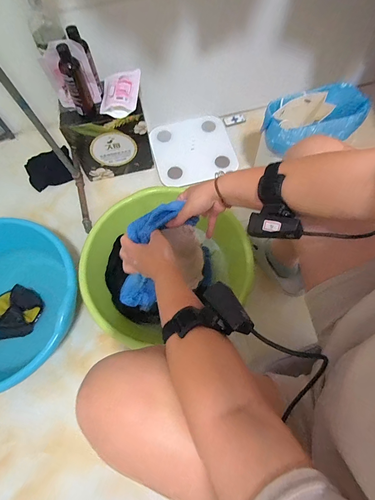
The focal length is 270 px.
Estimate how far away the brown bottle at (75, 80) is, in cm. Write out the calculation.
Endpoints: (61, 43), (88, 118)
Actual size ≈ 21.0 cm
Apparent size = √((88 − 61)² + (118 − 43)²) = 80 px
Distance = focal length × actual size / apparent size = 270 × 21.0 / 80 = 70.9 cm
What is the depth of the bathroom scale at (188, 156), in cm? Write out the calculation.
Endpoints: (154, 163), (230, 141)
Actual size ≈ 30.1 cm
Apparent size = √((230 − 154)² + (163 − 141)²) = 79 px
Distance = focal length × actual size / apparent size = 270 × 30.1 / 79 = 102.9 cm
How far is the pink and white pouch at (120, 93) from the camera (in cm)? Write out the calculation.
Endpoints: (120, 72), (120, 118)
Actual size ≈ 13.8 cm
Apparent size = 118 − 72 = 46 px
Distance = focal length × actual size / apparent size = 270 × 13.8 / 46 = 81.0 cm
